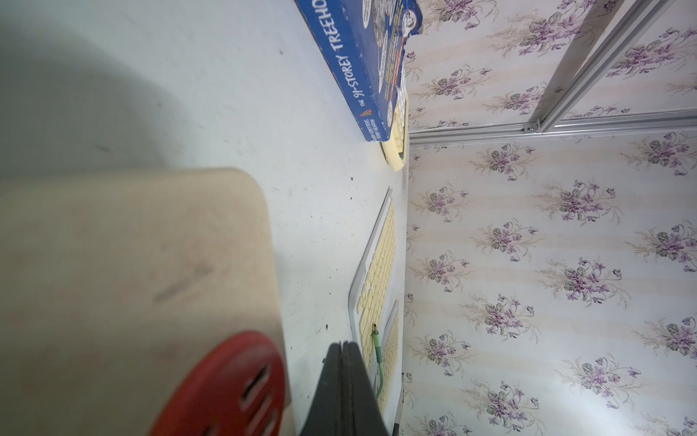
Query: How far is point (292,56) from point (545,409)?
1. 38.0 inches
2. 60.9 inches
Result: 1
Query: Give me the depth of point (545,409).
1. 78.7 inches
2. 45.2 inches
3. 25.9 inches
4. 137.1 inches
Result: 3
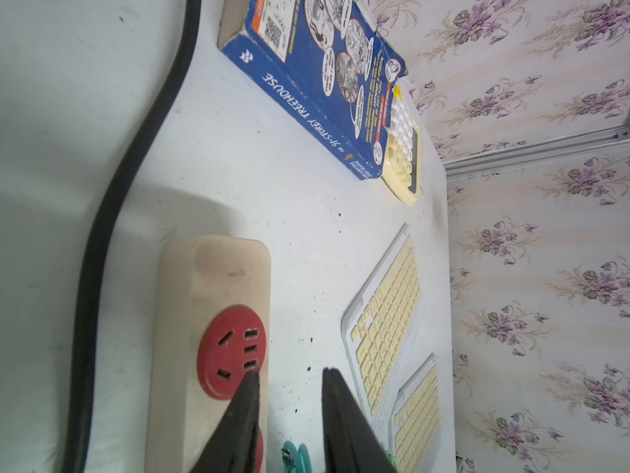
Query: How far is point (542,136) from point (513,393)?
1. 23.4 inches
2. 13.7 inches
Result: 1
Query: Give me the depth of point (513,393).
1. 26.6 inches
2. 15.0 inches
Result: 1
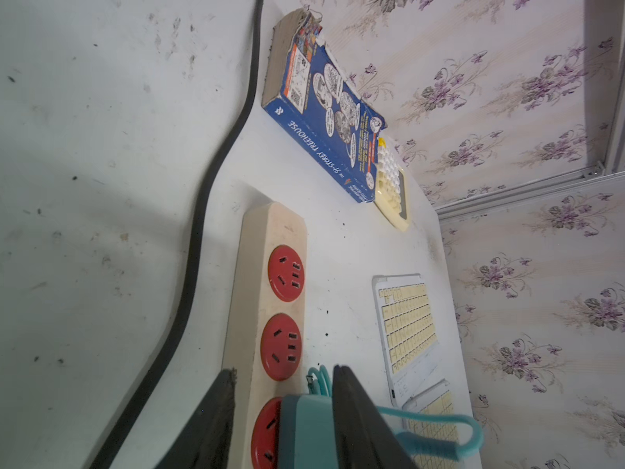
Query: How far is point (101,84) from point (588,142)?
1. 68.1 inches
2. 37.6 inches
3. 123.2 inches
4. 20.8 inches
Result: 2
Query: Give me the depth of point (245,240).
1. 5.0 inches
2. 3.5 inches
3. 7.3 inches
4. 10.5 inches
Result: 3
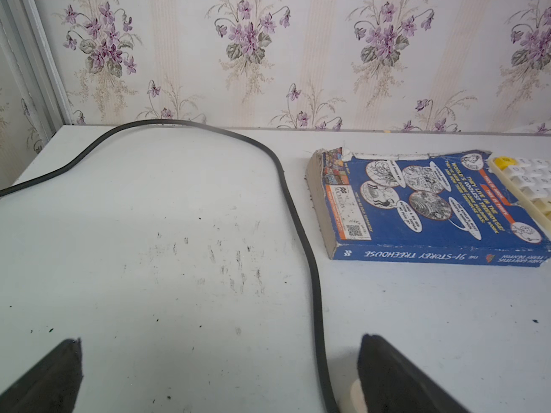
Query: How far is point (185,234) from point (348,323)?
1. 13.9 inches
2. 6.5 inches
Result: 2
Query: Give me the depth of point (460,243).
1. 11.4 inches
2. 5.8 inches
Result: 1
